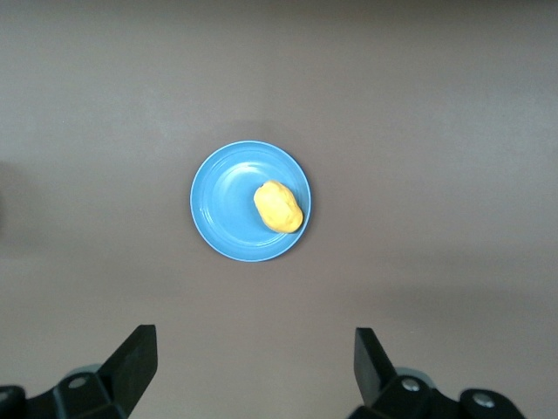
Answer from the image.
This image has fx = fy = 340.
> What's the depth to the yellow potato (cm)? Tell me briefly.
Close to 52.4 cm.
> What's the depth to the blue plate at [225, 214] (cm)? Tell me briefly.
Close to 57.2 cm.
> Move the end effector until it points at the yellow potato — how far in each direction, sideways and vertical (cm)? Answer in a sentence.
Jog 1.3 cm right and 1.6 cm up.
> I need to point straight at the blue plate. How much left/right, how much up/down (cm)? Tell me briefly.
8.0 cm left and 0.6 cm up, roughly.
